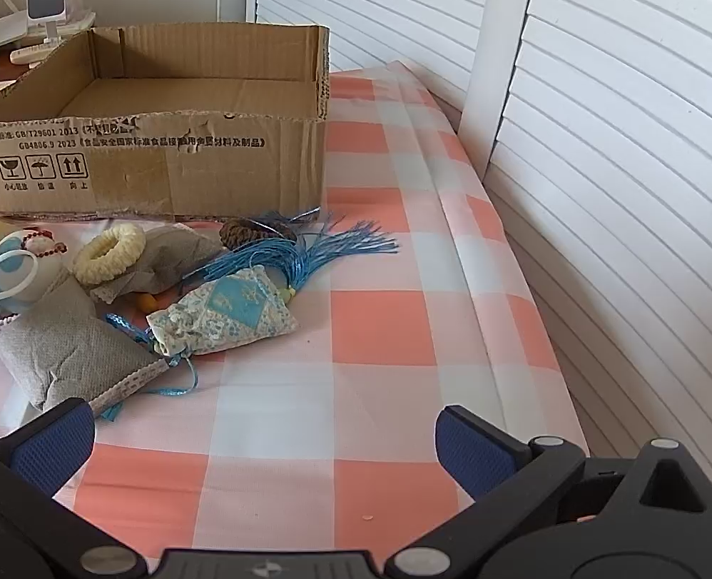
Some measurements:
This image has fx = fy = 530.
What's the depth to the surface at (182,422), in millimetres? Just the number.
238
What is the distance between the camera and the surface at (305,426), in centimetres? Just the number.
24.6
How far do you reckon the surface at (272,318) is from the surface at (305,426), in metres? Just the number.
0.062
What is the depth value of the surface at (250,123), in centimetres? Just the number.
30.2
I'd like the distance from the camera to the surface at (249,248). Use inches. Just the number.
11.8
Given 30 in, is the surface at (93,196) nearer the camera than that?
Yes
